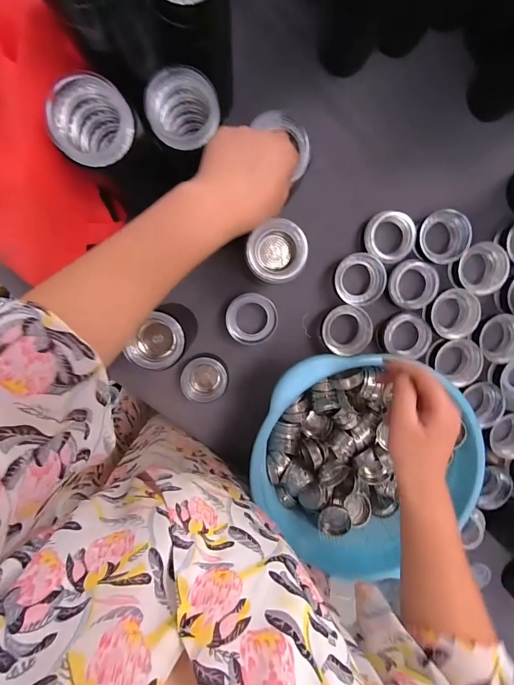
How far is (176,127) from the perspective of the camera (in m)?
0.319

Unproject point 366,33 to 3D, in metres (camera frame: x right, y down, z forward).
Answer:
(0.132, -0.375, 0.427)

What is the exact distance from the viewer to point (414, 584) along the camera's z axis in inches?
12.19

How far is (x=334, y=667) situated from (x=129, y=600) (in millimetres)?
135

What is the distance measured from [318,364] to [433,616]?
0.804ft

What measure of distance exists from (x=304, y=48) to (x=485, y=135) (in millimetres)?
271

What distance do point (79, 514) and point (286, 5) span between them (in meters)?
0.593

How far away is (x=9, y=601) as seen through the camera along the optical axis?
0.178 metres

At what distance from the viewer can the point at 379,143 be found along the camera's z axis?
19.44 inches

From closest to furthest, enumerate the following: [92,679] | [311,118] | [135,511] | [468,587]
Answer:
[92,679], [135,511], [468,587], [311,118]

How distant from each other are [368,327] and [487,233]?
0.225m

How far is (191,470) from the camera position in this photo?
40.4 centimetres

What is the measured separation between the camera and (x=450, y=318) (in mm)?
519

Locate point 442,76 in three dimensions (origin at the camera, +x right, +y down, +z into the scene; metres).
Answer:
(0.244, -0.349, 0.463)

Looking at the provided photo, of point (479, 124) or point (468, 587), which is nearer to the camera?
point (468, 587)

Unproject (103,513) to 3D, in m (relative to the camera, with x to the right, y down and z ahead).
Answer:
(-0.118, 0.131, 0.271)

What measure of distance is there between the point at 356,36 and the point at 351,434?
503mm

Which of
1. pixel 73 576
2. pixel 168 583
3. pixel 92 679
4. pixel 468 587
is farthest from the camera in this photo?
pixel 468 587

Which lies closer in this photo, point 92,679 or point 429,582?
point 92,679

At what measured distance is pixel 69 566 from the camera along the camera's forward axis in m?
0.216

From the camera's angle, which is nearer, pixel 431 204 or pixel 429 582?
pixel 429 582

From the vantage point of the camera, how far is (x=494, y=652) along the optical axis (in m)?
0.280

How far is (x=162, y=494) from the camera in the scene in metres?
0.297
